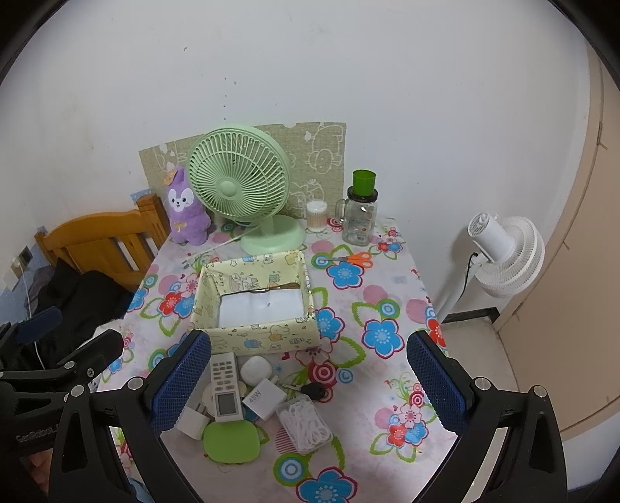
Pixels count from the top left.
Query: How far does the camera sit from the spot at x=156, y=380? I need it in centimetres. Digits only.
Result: 6.8
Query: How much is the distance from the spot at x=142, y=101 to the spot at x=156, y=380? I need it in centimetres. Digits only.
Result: 72.3
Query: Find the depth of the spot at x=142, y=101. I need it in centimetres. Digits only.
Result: 41.7
